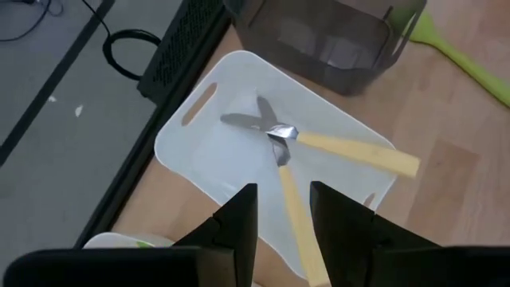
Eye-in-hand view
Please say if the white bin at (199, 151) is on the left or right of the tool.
left

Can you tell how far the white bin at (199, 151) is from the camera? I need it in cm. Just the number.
31.4

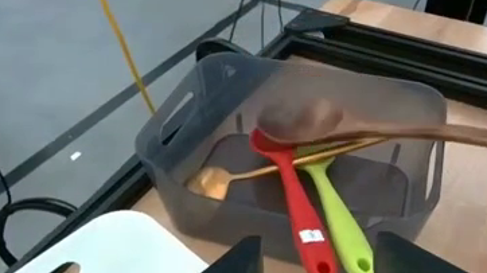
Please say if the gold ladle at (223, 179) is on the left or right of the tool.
left

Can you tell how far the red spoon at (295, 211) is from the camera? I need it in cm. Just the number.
25.5

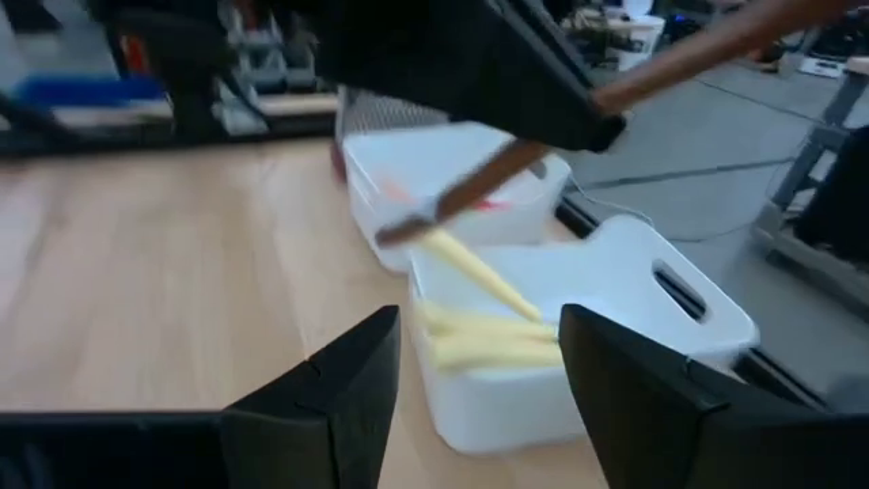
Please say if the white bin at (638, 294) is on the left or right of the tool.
right

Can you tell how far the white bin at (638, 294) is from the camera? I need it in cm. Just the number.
34.5

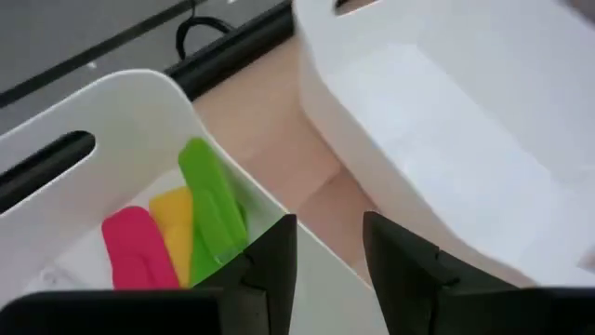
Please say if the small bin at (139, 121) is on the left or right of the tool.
left

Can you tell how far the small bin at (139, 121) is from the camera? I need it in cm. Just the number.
14.7

